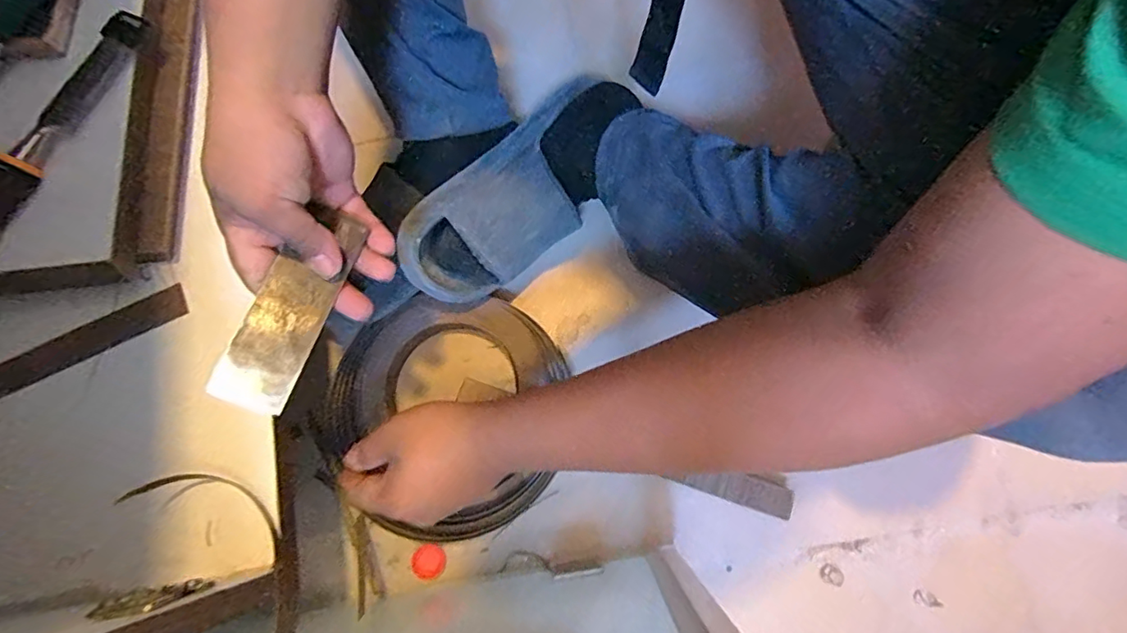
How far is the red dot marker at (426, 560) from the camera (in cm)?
49.6
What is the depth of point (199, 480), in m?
0.373
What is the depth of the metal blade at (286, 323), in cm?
33.7
